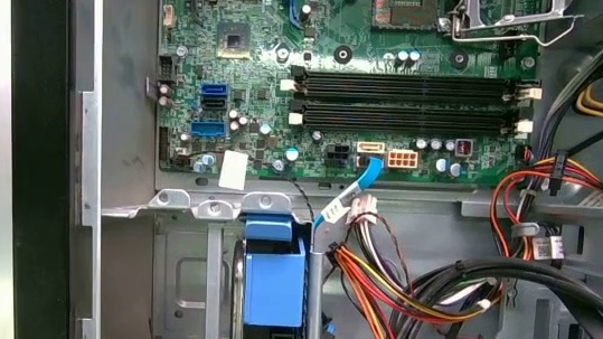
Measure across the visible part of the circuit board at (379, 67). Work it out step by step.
Real size ≈ 24.7 cm
Endpoints: (160, 63), (535, 71)
Apparent size = √((535 - 160)² + (71 - 63)²) = 375 px
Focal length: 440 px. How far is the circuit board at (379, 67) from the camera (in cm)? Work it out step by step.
Depth = focal length · real size / apparent size = 440 · 24.7 / 375 = 29.0 cm
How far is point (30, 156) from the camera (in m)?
0.143
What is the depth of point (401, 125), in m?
0.290
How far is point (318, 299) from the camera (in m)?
0.172
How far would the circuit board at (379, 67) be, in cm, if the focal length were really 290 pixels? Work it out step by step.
Depth = focal length · real size / apparent size = 290 · 24.7 / 375 = 19.1 cm
